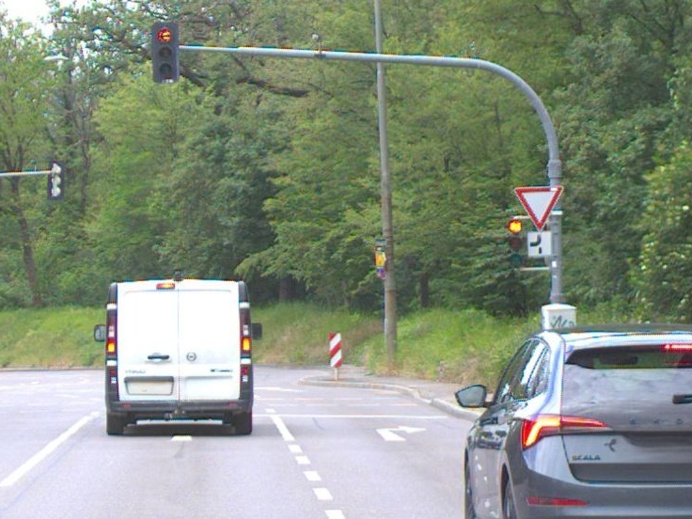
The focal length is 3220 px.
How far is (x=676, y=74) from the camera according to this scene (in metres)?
62.0

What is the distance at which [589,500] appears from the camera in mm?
16705

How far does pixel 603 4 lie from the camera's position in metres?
70.2

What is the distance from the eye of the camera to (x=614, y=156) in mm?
61938

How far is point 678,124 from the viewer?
6083 cm

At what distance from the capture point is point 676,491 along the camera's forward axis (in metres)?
16.8

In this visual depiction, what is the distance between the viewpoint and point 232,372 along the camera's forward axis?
3974 centimetres

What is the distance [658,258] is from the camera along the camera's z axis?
57904mm

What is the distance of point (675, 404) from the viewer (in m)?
16.8
